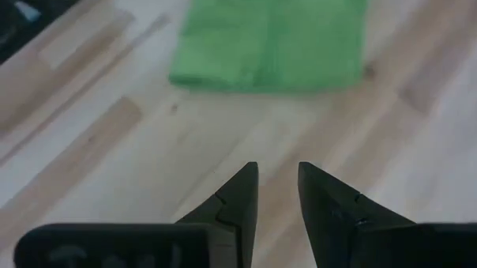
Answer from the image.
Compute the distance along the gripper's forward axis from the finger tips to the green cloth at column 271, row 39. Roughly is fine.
22 cm

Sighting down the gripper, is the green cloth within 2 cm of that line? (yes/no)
no

